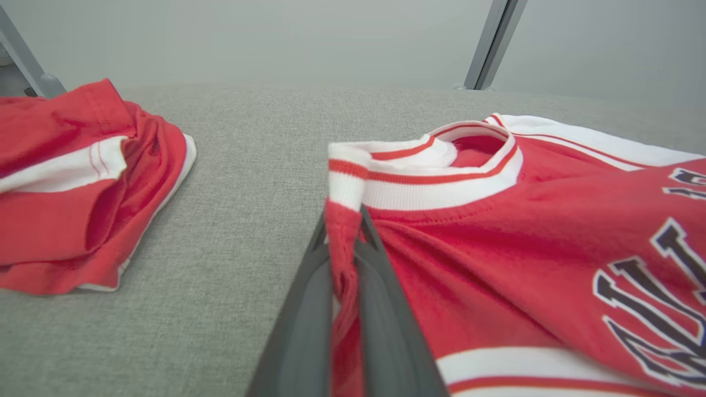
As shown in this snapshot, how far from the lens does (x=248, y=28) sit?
20.77 inches

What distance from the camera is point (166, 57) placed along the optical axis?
56.6cm

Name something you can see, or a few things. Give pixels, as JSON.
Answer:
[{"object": "striped collar", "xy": [440, 177]}]

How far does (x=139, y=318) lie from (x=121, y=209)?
0.06 m

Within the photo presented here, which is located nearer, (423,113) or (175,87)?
(423,113)

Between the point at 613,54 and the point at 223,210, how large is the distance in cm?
79.5

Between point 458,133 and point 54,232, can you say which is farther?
point 458,133

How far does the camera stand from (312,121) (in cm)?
24.9

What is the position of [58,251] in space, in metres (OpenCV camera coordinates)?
(-0.142, 0.029, 0.124)

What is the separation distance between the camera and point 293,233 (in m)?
0.16

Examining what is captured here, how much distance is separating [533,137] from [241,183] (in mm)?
224

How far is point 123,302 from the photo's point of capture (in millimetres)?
130

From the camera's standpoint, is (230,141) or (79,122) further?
(230,141)

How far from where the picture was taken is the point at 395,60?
566mm

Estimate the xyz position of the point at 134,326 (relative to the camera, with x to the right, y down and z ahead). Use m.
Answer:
(-0.102, 0.063, 0.123)

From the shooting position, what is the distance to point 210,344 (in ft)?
0.39

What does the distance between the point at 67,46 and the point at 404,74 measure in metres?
0.74

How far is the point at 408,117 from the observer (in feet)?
0.85
